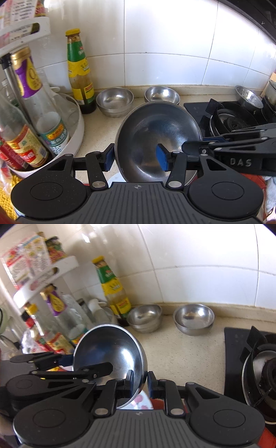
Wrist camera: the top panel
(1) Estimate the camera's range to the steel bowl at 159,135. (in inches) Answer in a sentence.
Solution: From the lens, the steel bowl at 159,135 is about 6.8 inches away.
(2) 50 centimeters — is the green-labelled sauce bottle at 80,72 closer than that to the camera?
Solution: yes
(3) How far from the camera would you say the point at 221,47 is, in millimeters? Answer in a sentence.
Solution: The point at 221,47 has a depth from the camera of 381 millimeters.
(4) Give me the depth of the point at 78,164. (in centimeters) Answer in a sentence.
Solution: Measured from the camera, the point at 78,164 is 8.5 centimeters away.
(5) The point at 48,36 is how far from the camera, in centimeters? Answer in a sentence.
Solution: The distance between the lens and the point at 48,36 is 27.0 centimeters.
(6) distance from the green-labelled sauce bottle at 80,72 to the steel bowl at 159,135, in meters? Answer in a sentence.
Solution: In the real scene, the green-labelled sauce bottle at 80,72 and the steel bowl at 159,135 are separated by 0.267 meters, point to point.
